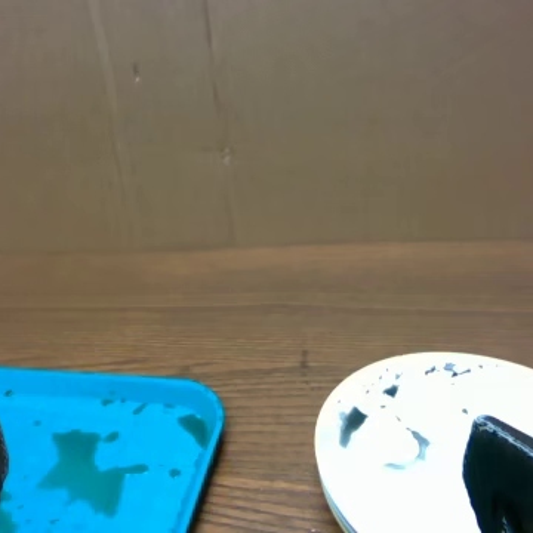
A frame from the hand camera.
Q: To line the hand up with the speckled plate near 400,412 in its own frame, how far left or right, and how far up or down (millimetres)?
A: It's 113 mm to the right and 155 mm down in the gripper's frame.
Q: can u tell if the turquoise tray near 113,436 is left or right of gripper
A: Left, I think.
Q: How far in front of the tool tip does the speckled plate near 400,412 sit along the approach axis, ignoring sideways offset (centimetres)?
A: Looks like 18.3 cm.
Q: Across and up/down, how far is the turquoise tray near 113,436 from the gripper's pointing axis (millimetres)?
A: The sideways and vertical offset from the gripper's axis to the turquoise tray near 113,436 is 89 mm to the left and 191 mm down.
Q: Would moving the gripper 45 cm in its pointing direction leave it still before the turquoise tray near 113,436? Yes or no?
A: no
